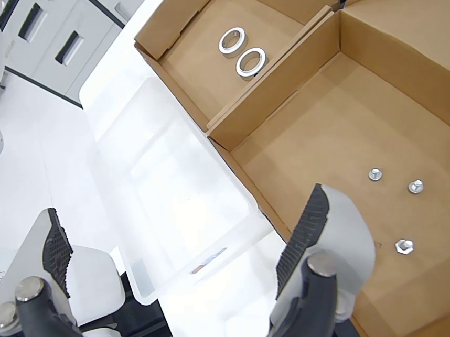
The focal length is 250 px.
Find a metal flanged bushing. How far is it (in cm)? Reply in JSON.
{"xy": [240, 64], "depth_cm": 40.9}
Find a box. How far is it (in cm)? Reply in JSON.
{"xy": [415, 82], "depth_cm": 24.9}
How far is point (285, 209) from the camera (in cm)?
32.8
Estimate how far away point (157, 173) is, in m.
0.486
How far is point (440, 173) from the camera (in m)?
0.241
